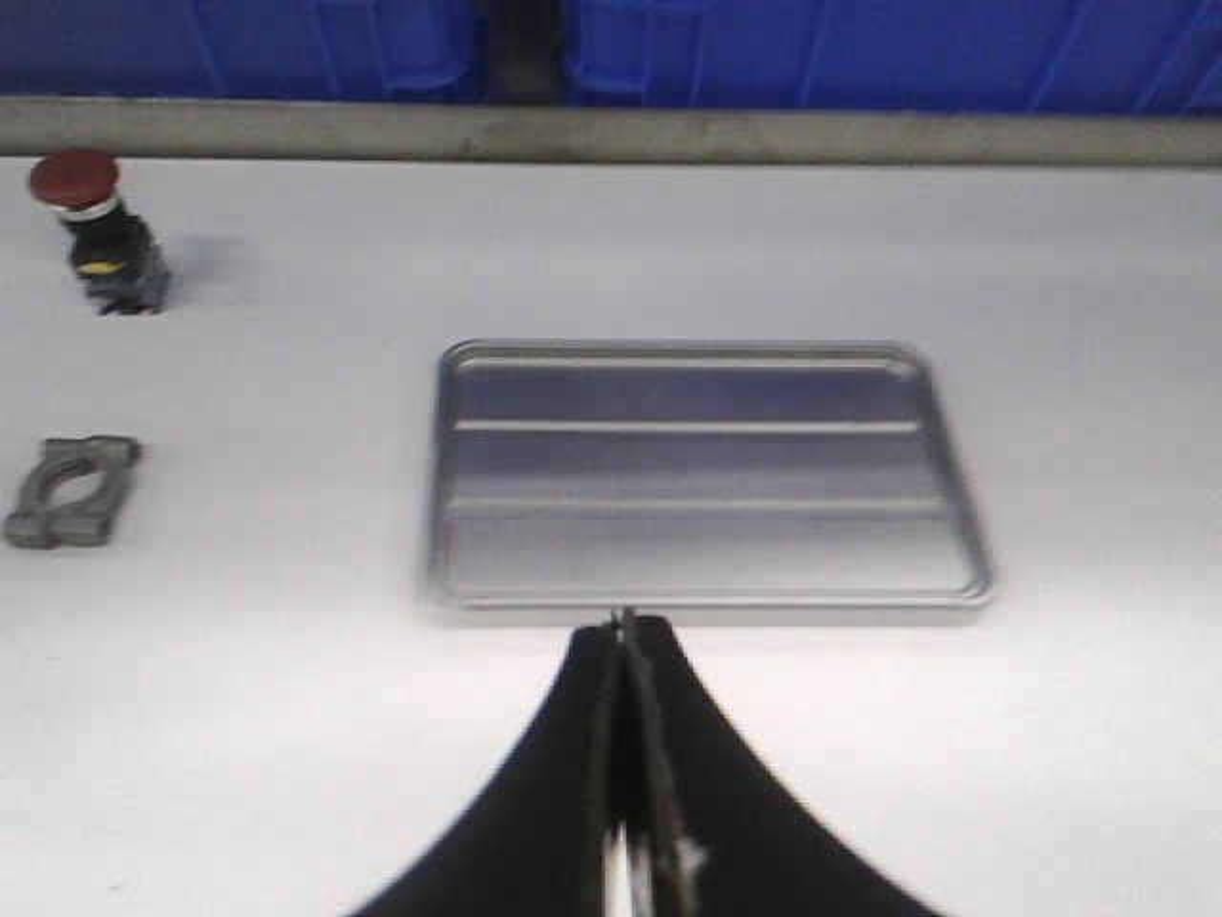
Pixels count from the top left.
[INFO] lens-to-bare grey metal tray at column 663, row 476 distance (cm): 42.0
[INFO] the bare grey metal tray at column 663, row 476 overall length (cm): 23.2
